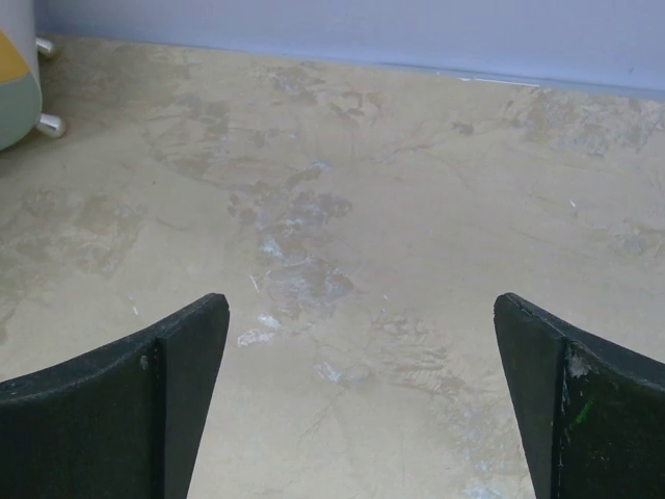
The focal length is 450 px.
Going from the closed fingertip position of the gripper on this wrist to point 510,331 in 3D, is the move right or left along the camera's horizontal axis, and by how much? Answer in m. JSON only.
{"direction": "right", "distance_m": 0.043}

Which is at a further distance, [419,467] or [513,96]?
[513,96]

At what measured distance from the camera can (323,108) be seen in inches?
19.78

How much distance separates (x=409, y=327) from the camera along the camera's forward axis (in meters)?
0.396

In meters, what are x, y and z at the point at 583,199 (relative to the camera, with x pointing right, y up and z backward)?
(0.248, 0.050, -0.425)

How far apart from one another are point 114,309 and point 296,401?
0.196 m

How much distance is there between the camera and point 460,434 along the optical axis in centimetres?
35.7

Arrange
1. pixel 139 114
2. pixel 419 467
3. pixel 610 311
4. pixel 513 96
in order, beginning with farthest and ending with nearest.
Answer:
1. pixel 139 114
2. pixel 513 96
3. pixel 610 311
4. pixel 419 467

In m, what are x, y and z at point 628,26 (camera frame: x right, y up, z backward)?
(0.295, 0.223, -0.425)

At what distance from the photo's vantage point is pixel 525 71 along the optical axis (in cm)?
49.0

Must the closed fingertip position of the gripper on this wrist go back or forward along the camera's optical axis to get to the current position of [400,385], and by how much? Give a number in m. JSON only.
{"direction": "forward", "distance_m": 0.229}

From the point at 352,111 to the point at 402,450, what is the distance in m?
0.346

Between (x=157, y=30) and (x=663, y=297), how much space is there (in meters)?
0.626

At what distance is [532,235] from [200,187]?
33.8 cm

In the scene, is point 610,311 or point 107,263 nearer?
point 610,311

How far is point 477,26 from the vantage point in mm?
463

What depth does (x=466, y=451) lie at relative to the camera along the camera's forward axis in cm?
35.1

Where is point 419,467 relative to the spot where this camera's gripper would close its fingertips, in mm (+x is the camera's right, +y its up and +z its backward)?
(60, -157, -202)

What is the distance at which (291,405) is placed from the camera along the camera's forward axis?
0.382m

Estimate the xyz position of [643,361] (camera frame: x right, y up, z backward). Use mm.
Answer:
(61, -22, -83)

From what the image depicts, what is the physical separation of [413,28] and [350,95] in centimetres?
9.7

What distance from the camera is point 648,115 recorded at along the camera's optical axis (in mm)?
454

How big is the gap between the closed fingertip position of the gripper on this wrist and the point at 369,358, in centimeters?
25.4

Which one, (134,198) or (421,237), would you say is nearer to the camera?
(421,237)

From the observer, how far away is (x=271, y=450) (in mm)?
370

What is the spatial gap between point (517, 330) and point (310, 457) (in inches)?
11.43

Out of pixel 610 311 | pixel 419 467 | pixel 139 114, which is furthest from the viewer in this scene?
pixel 139 114
